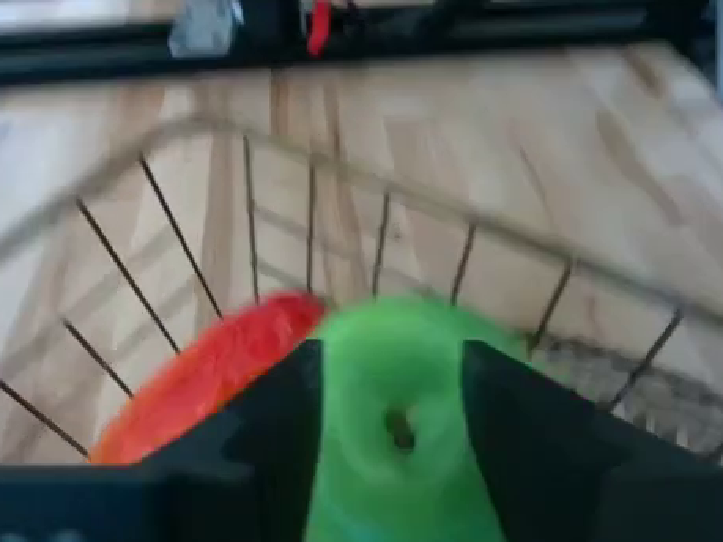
Q: I want to know how far the spot at pixel x=717, y=282 is from the spot at pixel x=446, y=256. (Unit: cm) Format: JSON
A: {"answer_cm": 15.5}
Q: I want to know how far the spot at pixel x=98, y=144 is from the spot at pixel x=202, y=229. (Unit: cm) Format: JSON
A: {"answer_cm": 12.8}
Q: I want to know how far the spot at pixel x=437, y=194 is from the spot at pixel x=172, y=180. (Unit: cm) Format: JSON
A: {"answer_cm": 18.1}
Q: Camera distance of the spot at pixel x=437, y=194? (Unit: cm) Format: JSON
A: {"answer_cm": 34.0}
Q: Which object, the spot at pixel x=98, y=144 or the spot at pixel x=202, y=229, has more distance to the camera? Format: JSON
A: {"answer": "spot at pixel x=98, y=144"}
